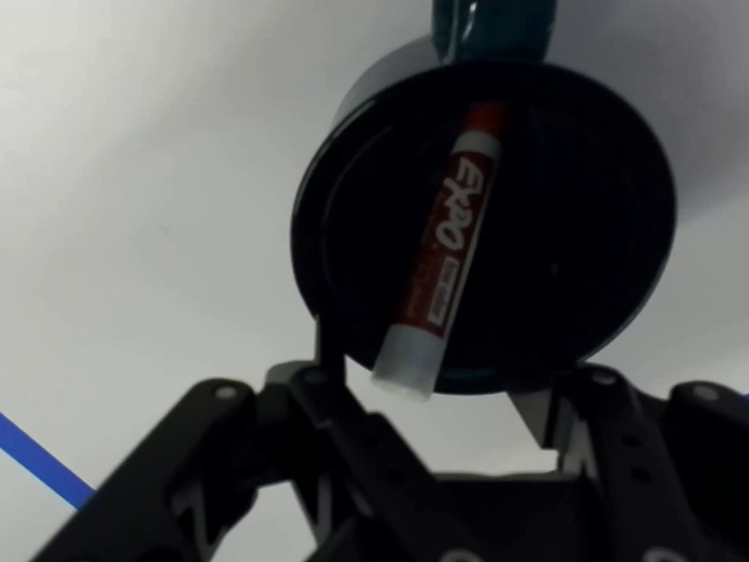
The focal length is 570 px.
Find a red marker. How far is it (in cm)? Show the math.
Location: (445, 247)
Opposite edges: (422, 239), (473, 254)
Size in pixels = √((473 - 422)² + (254 - 239)²) = 53 px
Actual size ≈ 1.6 cm
Distance = focal length × actual size / size in pixels = 570 × 1.6 / 53 = 17.2 cm
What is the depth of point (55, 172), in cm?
25.6
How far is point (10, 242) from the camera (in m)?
0.276
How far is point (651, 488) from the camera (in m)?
0.084
